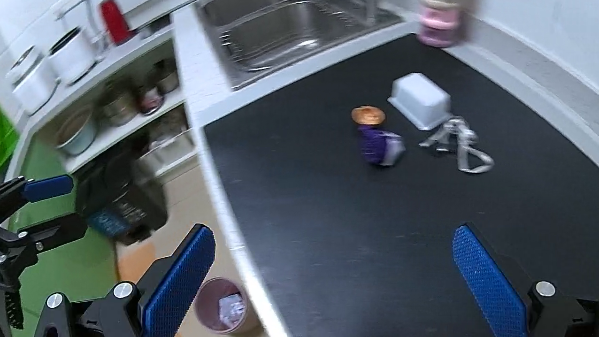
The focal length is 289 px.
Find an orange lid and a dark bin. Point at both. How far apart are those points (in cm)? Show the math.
Orange lid: at (368, 115), depth ≈ 39.0 cm
Dark bin: at (120, 200), depth ≈ 102.1 cm
Gap in the image plane ≈ 104.9 cm
Depth gap = 102.1 - 39.0 = 63.1 cm
Total distance = √(gap in the image plane² + depth gap²) = √(104.9² + 63.1²) = 122.4 cm
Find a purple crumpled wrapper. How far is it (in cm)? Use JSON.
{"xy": [379, 147], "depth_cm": 33.0}
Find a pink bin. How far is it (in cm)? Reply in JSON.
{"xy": [225, 306], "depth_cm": 94.2}
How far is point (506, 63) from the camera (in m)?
0.453
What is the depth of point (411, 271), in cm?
26.0
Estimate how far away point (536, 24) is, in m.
0.362
